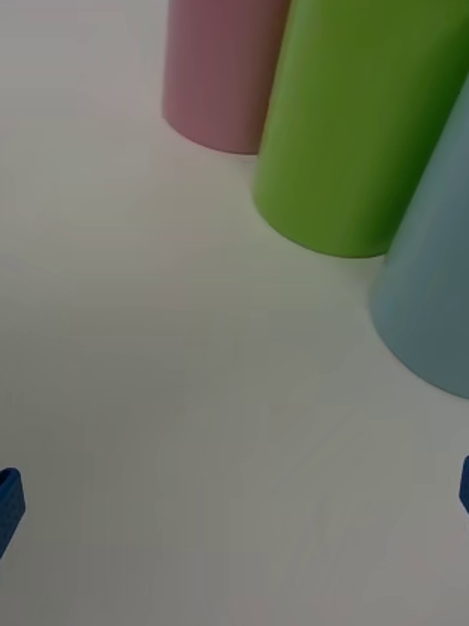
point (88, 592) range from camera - 29.1 cm
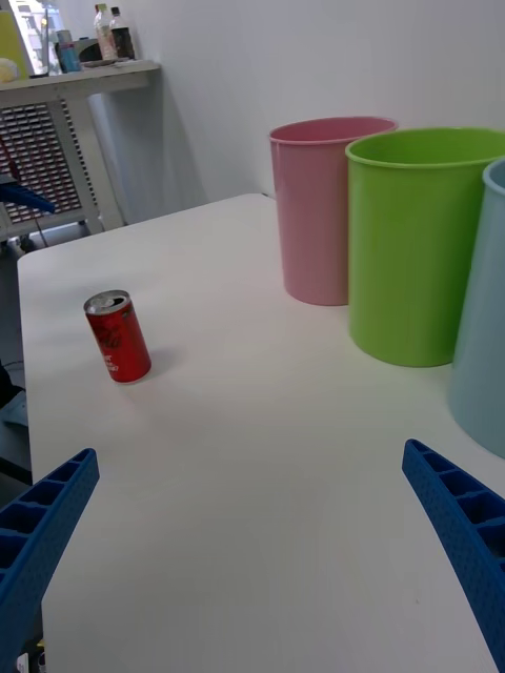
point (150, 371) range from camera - 51.3 cm
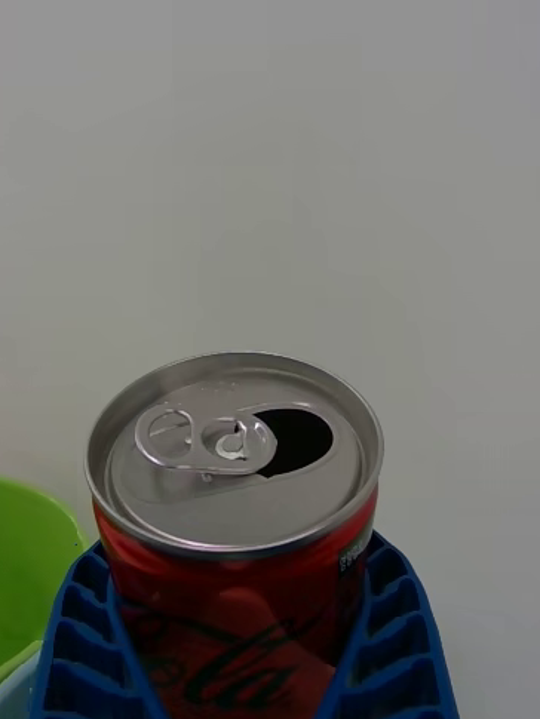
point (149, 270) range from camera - 35.9 cm
